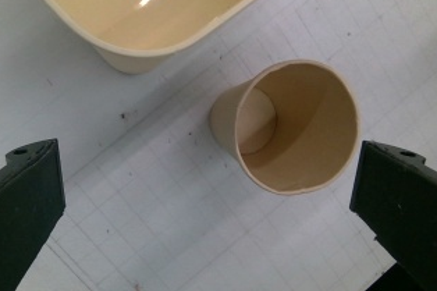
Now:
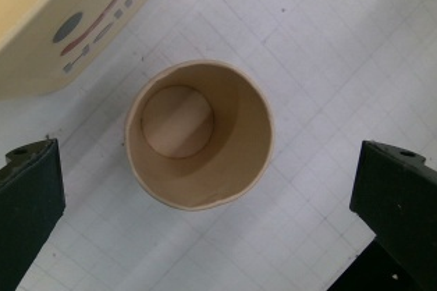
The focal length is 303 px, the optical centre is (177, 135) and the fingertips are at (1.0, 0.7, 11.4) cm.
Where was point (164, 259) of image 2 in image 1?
[209, 250]
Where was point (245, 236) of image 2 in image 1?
[286, 238]
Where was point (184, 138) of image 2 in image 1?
[248, 136]
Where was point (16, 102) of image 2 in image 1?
[100, 79]
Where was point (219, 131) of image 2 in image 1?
[282, 133]
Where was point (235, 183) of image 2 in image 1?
[314, 176]
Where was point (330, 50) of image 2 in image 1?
[384, 76]
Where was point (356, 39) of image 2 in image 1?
[408, 70]
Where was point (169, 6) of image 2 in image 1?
[251, 14]
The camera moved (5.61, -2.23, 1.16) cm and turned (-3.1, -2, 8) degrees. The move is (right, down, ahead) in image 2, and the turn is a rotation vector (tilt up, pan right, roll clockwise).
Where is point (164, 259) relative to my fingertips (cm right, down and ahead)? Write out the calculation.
Match in image 1: (209, 250)
Lens distortion: small
Corrected for the turn = (209, 250) rotated by (3.1, 2, -8) degrees = (233, 226)
Parallax in x = 233 − 164 = 69 px
Pixels from centre = 233 − 177 = 56 px
Depth = (focal length × move right − pixels from centre × move ahead) / parallax = (303 × 5.61 − 56 × 1.16) / 69 = (1699.83 − 64.96) / 69 = 1634.87 / 69 = 23.7 cm
Right of the camera = (x − centre x) × depth / focal length = (164 − 177) × 23.7 / 303 = -1.0 cm
Down from the camera = (y − centre y) × depth / focal length = (259 − 135) × 23.7 / 303 = 9.7 cm
Offset = (right, down, depth) − fingertips = (-1.0, 9.7, 23.7) − (1.0, 0.7, 11.4) = (-2.0, 9.0, 12.3) cm
Is that point where the fingertips would close? no
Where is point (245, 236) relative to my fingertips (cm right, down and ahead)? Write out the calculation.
Match in image 1: (286, 238)
Lens distortion: small
Corrected for the turn = (286, 238) rotated by (3.1, 2, -8) degrees = (308, 205)
Parallax in x = 308 − 245 = 63 px
Pixels from centre = 308 − 177 = 131 px
Depth = (focal length × move right − pixels from centre × move ahead) / parallax = (303 × 5.61 − 131 × 1.16) / 63 = (1699.83 − 151.96) / 63 = 1547.87 / 63 = 24.6 cm
Right of the camera = (x − centre x) × depth / focal length = (245 − 177) × 24.6 / 303 = 5.5 cm
Down from the camera = (y − centre y) × depth / focal length = (236 − 135) × 24.6 / 303 = 8.2 cm
Offset = (right, down, depth) − fingertips = (5.5, 8.2, 24.6) − (1.0, 0.7, 11.4) = (4.5, 7.5, 13.2) cm
Is that point where the fingertips would close? no
